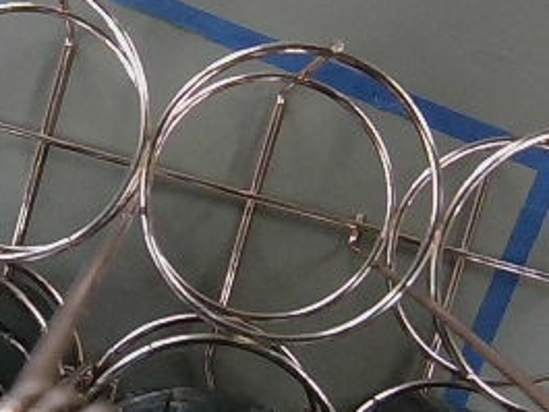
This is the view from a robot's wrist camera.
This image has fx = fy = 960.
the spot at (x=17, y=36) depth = 15.0 in.
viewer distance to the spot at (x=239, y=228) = 15.3 in.
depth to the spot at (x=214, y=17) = 15.3 in.
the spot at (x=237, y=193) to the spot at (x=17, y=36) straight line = 4.3 in.
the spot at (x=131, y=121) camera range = 15.2 in.
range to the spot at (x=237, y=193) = 15.1 in.
